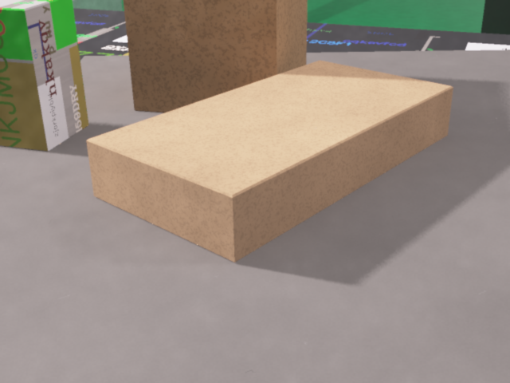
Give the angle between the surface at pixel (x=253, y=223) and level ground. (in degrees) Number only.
90
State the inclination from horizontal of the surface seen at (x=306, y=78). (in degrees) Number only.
0
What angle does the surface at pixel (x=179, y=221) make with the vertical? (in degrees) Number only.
0
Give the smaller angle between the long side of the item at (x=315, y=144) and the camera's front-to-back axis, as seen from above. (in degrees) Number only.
42
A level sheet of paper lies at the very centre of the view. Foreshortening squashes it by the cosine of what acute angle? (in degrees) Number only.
64
